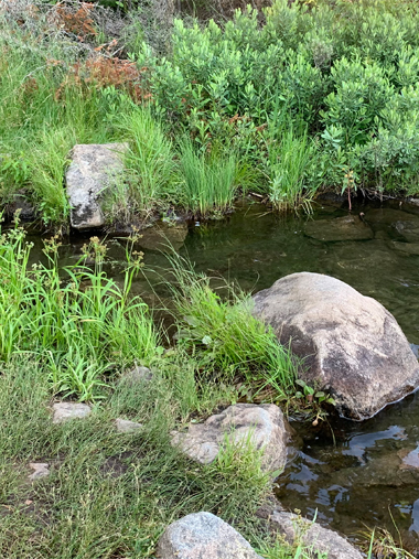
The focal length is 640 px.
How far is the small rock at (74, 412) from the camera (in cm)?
387.4
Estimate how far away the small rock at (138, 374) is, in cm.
430.5
